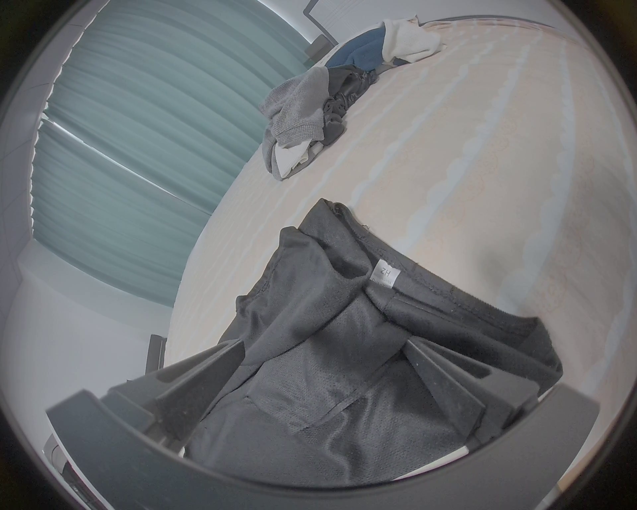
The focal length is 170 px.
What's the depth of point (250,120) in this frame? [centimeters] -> 100.0 centimeters.
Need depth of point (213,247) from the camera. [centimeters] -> 58.4 centimeters.
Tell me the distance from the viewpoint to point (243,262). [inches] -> 12.2 inches.
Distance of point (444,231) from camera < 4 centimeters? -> No.
